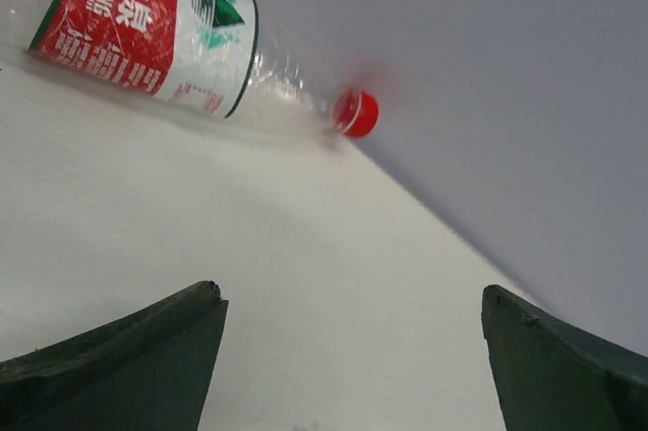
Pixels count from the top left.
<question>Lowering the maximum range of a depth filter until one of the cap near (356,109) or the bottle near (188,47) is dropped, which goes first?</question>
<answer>the cap</answer>
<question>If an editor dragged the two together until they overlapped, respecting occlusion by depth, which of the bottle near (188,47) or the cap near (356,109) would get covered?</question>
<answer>the cap</answer>
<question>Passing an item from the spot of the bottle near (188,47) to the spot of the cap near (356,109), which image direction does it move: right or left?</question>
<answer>right</answer>
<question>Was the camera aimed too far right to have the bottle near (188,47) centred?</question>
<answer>yes</answer>
